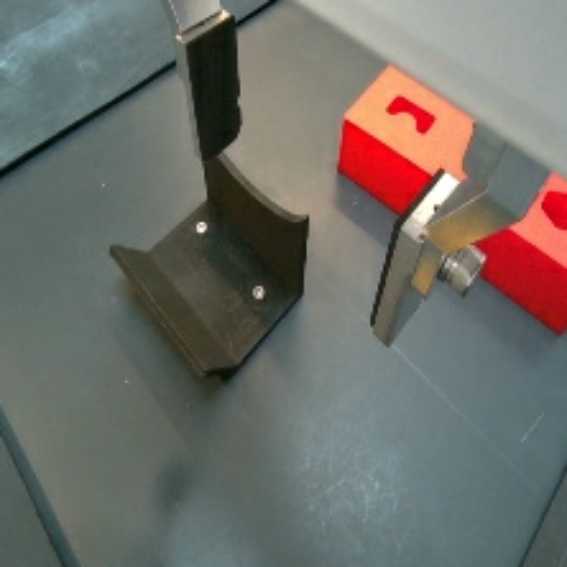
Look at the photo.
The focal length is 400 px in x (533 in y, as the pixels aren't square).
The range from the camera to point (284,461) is 28.3 cm.
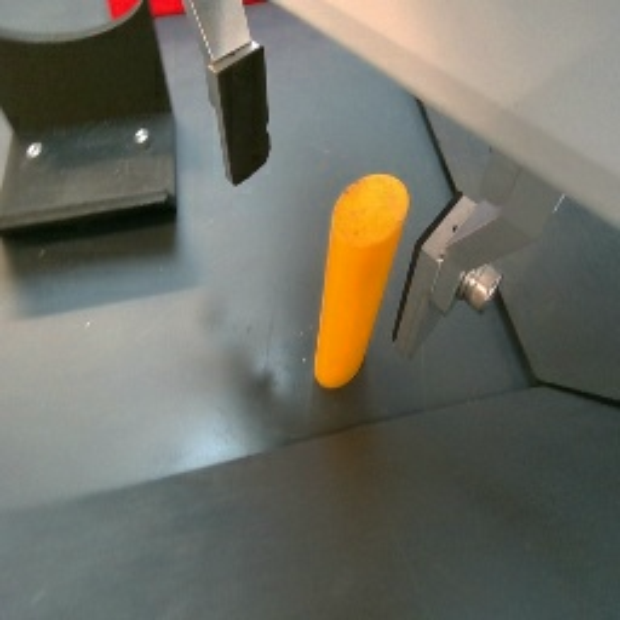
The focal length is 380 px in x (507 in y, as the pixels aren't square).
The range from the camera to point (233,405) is 21.6 cm.
